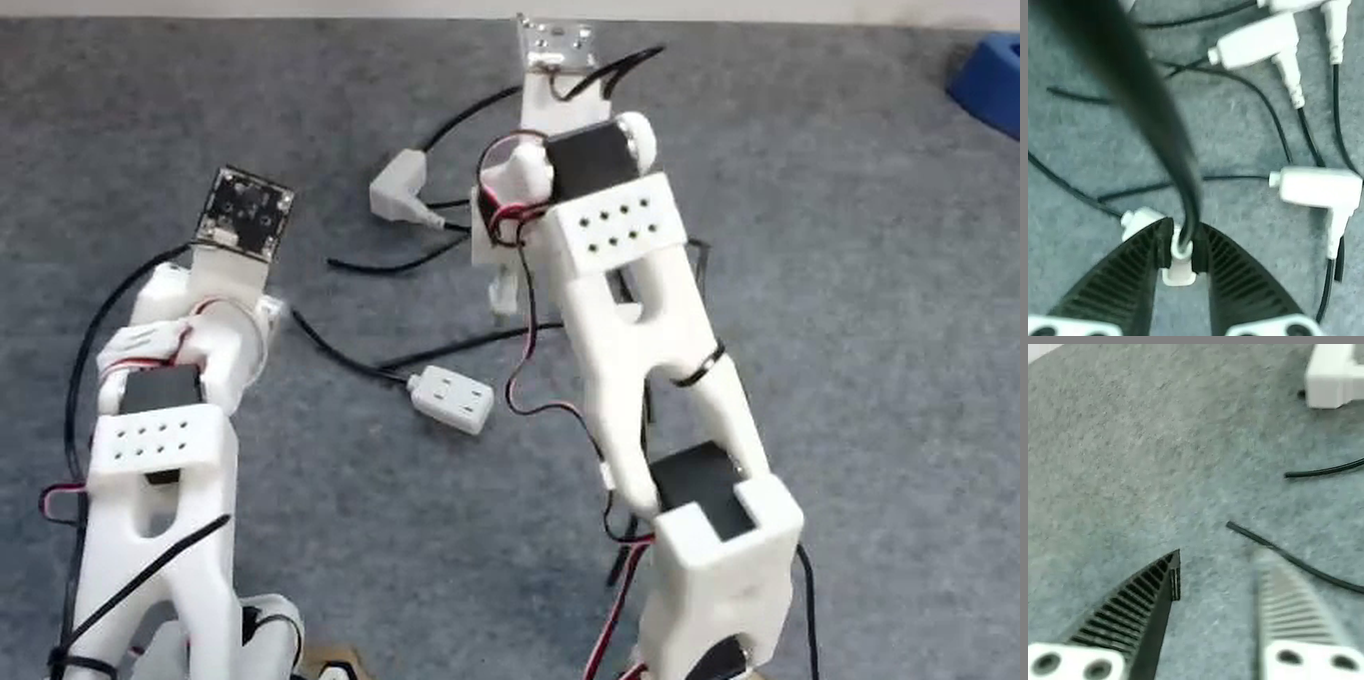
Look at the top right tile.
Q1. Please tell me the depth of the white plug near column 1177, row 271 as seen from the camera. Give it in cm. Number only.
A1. 12.2

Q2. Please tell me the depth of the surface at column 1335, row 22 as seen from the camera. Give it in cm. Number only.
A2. 19.2

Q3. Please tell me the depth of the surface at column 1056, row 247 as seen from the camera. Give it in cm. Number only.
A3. 25.8

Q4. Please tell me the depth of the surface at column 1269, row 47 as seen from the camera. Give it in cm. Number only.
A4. 19.1

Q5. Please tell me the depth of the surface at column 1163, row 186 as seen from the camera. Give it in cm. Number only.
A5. 23.8

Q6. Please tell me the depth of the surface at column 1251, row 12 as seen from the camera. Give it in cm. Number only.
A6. 21.5

